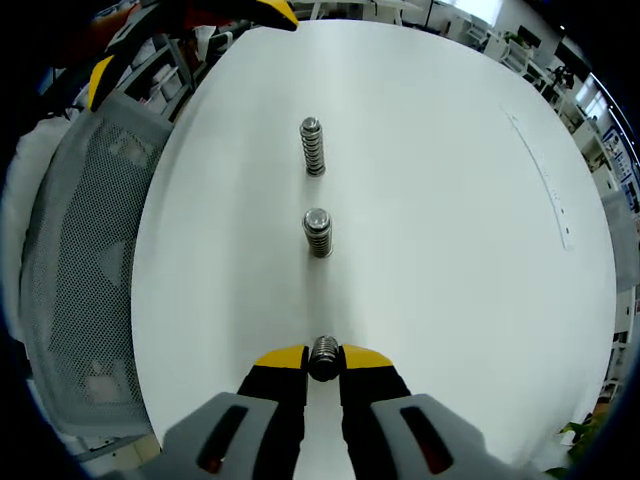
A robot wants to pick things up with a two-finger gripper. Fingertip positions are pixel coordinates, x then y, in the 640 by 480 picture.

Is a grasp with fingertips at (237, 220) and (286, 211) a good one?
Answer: No

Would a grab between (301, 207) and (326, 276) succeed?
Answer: Yes

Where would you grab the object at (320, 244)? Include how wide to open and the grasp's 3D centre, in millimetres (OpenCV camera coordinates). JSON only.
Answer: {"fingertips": [[291, 242], [347, 233]], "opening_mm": 37, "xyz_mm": [-3, -6, 136]}

